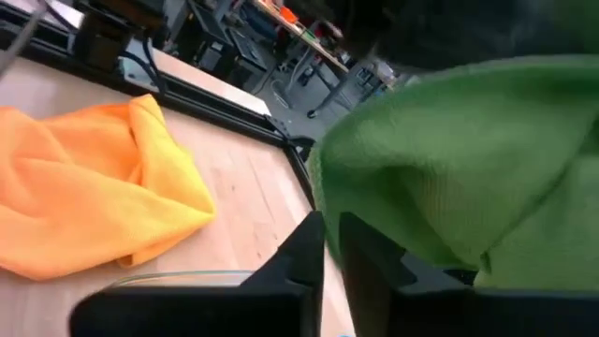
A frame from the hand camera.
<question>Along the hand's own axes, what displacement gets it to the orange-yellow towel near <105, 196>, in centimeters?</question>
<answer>left 18.8 centimeters, then down 6.2 centimeters, then forward 15.0 centimeters</answer>
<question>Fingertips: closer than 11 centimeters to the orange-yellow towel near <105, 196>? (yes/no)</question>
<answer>no</answer>
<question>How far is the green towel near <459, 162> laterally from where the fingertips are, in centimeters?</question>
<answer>right 4.6 centimeters</answer>
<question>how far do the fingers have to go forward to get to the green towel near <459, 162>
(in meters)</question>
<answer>0.008 meters</answer>
